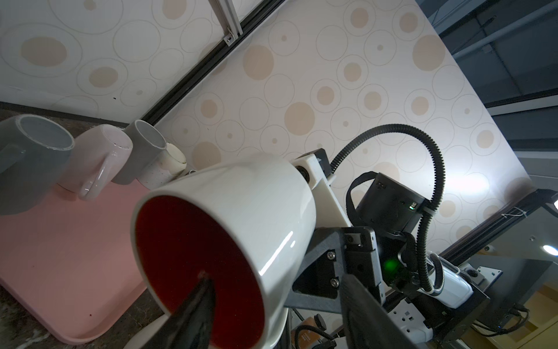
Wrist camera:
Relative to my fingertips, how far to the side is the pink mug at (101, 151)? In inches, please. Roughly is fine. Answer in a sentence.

Laterally, the pink mug at (101, 151) lies away from the gripper tips by 11 inches to the left.

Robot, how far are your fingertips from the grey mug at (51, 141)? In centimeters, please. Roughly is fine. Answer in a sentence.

The gap from the gripper tips to the grey mug at (51, 141) is around 32 centimeters.

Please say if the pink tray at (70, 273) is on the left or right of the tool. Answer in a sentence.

Horizontally, the pink tray at (70, 273) is offset from the gripper to the left.

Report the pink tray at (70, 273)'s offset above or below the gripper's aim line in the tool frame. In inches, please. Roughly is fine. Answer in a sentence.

The up/down move of the end effector in its own frame that lines it up with the pink tray at (70, 273) is 5 inches down.

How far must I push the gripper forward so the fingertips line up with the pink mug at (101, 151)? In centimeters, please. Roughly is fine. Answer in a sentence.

Looking down the gripper's axis, the fingertips are behind the pink mug at (101, 151) by 24 centimeters.

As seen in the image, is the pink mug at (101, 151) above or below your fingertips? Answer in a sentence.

The pink mug at (101, 151) appears above the fingertips in the image.

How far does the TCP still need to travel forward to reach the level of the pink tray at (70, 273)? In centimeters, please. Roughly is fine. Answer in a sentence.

Projected onto the approach axis, the distance from the fingertips to the pink tray at (70, 273) comes to 12 centimeters.

